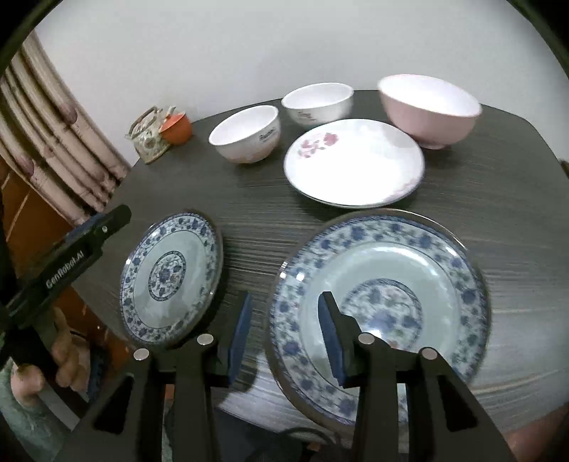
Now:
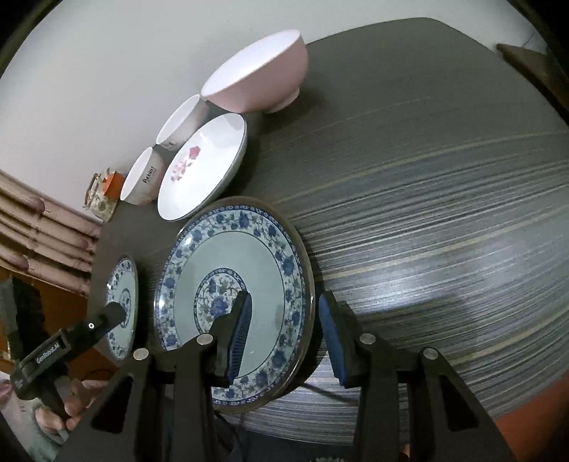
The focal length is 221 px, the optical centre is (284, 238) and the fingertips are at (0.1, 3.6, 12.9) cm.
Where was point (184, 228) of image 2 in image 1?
[343, 219]
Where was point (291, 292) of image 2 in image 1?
[468, 318]
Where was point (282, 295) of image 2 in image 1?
[457, 319]
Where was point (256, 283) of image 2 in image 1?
[432, 304]
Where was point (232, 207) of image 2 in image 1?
[416, 224]
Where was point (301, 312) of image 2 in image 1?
[479, 335]
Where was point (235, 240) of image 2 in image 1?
[411, 256]
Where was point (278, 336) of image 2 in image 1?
[450, 353]
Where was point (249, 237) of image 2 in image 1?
[428, 259]
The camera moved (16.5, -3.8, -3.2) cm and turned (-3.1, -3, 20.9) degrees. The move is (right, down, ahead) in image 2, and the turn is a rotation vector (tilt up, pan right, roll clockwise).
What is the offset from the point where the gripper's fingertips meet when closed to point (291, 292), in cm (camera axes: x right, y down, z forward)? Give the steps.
Same point in image 1: (468, 318)
Lens distortion: too large to triangulate
Depth ≈ 15.1 cm
Right of the camera = (x - centre x) * depth / focal length = (291 - 284) * 15.1 / 221 = 0.5 cm
Down from the camera = (y - centre y) * depth / focal length = (292 - 238) * 15.1 / 221 = 3.7 cm
From the fingertips = (right, down, depth) - fingertips = (0.5, 3.7, 15.1) - (0.1, 3.6, 12.9) = (0.4, 0.1, 2.2) cm
Between the fingers? no
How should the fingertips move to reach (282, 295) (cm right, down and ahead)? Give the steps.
Same point in image 1: (457, 319)
Lens distortion: too large to triangulate
Depth ≈ 15.7 cm
Right of the camera = (x - centre x) * depth / focal length = (282 - 284) * 15.7 / 221 = -0.1 cm
Down from the camera = (y - centre y) * depth / focal length = (295 - 238) * 15.7 / 221 = 4.0 cm
From the fingertips = (right, down, depth) - fingertips = (-0.1, 4.0, 15.7) - (0.1, 3.6, 12.9) = (-0.2, 0.4, 2.8) cm
Between the fingers? no
